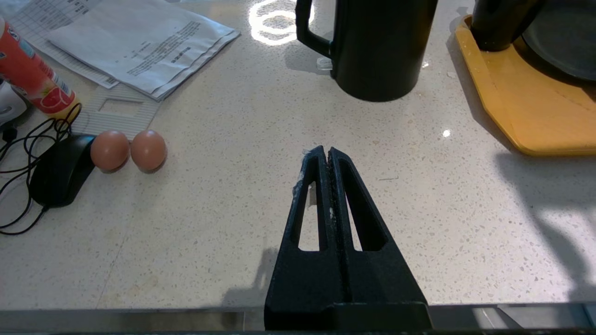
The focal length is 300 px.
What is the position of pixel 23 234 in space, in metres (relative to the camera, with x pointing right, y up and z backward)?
(-0.346, -0.078, -0.378)

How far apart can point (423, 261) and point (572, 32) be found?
0.455m

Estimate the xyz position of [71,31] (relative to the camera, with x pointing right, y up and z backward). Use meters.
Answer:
(-0.428, 0.266, -0.565)

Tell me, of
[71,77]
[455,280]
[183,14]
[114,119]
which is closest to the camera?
[455,280]

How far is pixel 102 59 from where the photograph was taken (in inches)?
20.81

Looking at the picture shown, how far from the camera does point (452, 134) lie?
1.364ft

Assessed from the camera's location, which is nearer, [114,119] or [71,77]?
[114,119]

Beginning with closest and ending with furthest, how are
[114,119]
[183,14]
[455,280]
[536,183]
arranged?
[455,280]
[536,183]
[114,119]
[183,14]

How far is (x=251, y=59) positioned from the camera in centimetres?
52.2

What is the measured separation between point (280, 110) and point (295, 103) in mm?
25

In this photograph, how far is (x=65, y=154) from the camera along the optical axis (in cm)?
40.6

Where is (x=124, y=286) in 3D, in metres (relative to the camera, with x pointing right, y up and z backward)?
(-0.194, -0.128, -0.337)

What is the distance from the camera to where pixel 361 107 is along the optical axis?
451 millimetres

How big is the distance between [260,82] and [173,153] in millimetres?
178

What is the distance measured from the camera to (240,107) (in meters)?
0.464

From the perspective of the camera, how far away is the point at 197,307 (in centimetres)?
32.1

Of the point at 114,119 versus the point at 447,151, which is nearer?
the point at 447,151

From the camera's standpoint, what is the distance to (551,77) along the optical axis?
0.453m

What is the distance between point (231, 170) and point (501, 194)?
340mm

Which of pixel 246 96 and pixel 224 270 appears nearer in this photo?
pixel 224 270

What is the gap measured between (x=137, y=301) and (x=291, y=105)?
12.66 inches

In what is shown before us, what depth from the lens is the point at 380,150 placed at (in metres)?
0.409

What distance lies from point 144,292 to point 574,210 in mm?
502
